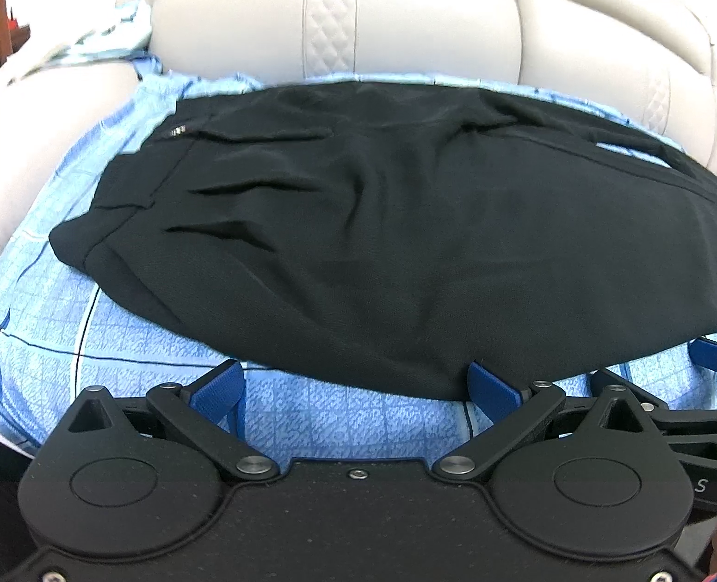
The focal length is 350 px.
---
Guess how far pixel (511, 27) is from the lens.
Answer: 38.0 cm
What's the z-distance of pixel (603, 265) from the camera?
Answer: 16.1 cm
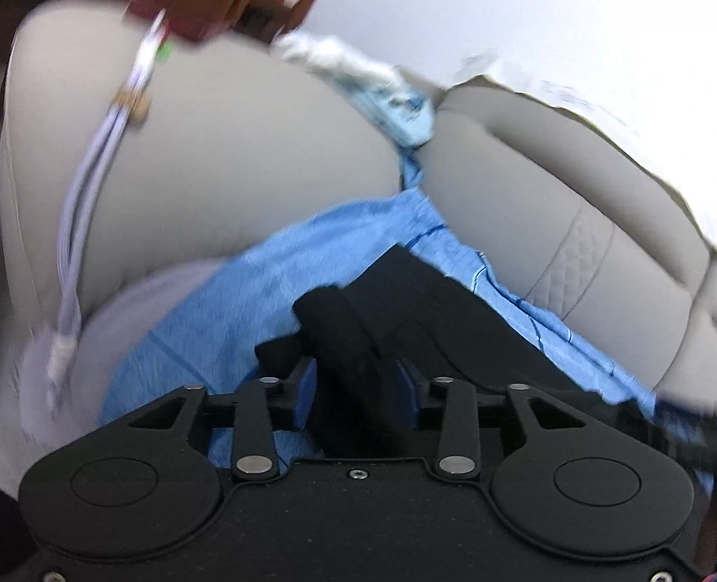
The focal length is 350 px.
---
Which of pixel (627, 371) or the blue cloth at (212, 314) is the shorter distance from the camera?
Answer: The blue cloth at (212, 314)
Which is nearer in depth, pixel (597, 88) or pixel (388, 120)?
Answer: Pixel (388, 120)
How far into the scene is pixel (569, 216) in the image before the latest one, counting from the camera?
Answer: 18.4 cm
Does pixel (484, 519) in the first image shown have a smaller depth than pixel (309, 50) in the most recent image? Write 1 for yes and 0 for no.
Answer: 1
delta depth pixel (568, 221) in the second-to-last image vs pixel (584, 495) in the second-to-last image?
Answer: 13.8 cm
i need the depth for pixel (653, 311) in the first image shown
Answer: 14.2 cm
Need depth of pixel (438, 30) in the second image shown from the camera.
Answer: 75.1 cm
